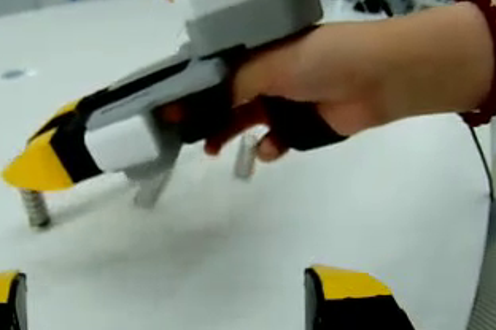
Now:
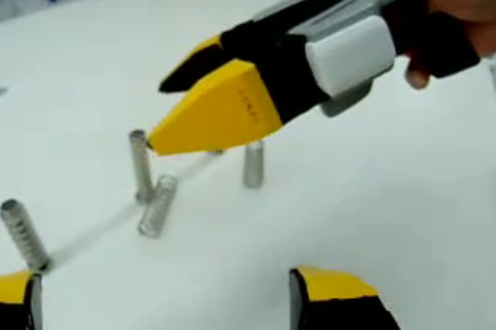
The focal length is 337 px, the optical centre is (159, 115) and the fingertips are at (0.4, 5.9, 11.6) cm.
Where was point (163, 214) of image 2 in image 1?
[158, 192]
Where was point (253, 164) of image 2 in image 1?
[245, 157]
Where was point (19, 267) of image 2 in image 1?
[21, 223]
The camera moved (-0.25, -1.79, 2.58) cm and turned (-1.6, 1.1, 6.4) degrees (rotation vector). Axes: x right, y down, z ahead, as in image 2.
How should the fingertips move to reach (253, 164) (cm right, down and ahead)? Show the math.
Same point in image 1: (245, 157)
Lens distortion: small
Without the rotation = (245, 157) rotated by (1.6, -1.1, -6.4) degrees = (242, 138)
Parallax in y = 138 - 164 = -26 px
Pixels from centre = 138 - 115 = 23 px
Depth = (focal length * move down - pixels from centre * move ahead) / parallax = (337 * (-1.79) - 23 * 2.58) / (-26) = (-603.23 - 59.34) / (-26) = -662.57 / (-26) = 25.5 cm
Right of the camera ≈ 7.4 cm
Down from the camera ≈ 3.8 cm
From the fingertips = (right, down, depth) - fingertips = (7.4, 3.8, 25.5) - (0.4, 5.9, 11.6) = (7.0, -2.1, 13.9) cm
If I closed now, would that point be between the fingertips? no
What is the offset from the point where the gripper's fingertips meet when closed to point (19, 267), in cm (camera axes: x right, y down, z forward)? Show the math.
Same point in image 1: (21, 223)
Lens distortion: too large to triangulate
Depth ≈ 19.6 cm
Right of the camera ≈ -9.3 cm
Down from the camera ≈ 10.2 cm
From the fingertips = (right, down, depth) - fingertips = (-9.3, 10.2, 19.6) - (0.4, 5.9, 11.6) = (-9.7, 4.3, 8.0) cm
If I closed now, would that point be between the fingertips? no
